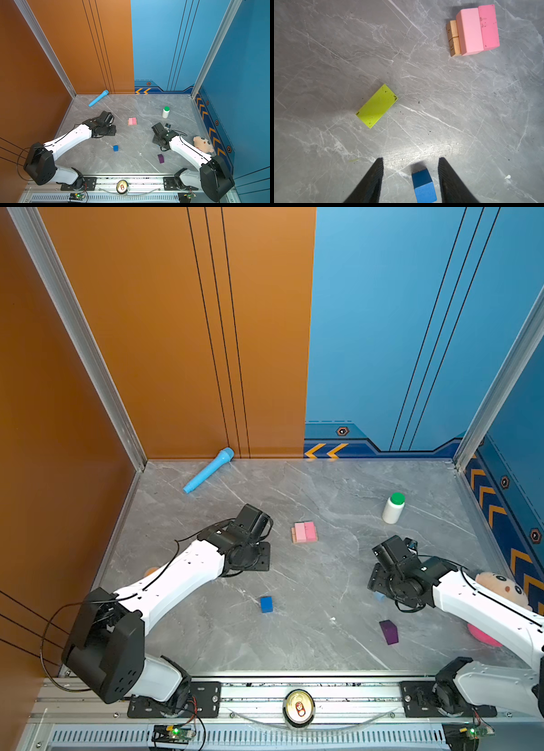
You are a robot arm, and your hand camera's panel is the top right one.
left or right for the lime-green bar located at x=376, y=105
Left
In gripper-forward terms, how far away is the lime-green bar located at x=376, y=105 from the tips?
Approximately 9 centimetres
